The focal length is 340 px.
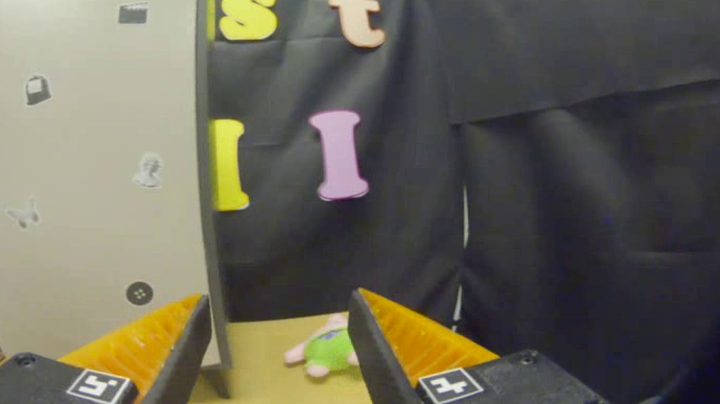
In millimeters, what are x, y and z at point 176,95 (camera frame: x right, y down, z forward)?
(-252, -168, 390)

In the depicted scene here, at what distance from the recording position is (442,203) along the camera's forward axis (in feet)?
3.832

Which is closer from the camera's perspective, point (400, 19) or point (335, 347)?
point (335, 347)

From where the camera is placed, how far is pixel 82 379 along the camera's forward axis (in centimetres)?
5.5

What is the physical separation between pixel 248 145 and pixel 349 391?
0.832 m

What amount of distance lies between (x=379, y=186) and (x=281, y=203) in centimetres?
32.9

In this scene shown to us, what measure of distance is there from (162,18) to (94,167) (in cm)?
28.0

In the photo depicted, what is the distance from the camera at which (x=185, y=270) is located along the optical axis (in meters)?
0.435

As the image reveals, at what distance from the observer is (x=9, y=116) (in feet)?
0.885

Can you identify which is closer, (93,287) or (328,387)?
(93,287)

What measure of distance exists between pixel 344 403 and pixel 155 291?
0.459 m

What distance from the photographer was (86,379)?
56mm

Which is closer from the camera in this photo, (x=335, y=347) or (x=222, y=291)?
(x=222, y=291)

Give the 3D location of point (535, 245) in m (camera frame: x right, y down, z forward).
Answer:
(0.547, 0.161, 0.923)

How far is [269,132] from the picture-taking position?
38.92 inches

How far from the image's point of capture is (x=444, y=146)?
44.76 inches

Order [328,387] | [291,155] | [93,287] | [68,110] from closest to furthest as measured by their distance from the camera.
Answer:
[68,110] → [93,287] → [328,387] → [291,155]

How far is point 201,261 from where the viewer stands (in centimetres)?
44.3

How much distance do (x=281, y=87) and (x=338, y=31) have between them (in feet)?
1.023

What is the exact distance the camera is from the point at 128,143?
371 millimetres

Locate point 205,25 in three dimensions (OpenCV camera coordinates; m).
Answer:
(-0.220, -0.303, 0.396)

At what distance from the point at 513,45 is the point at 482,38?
0.133 m

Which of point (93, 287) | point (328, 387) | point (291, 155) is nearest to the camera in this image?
point (93, 287)
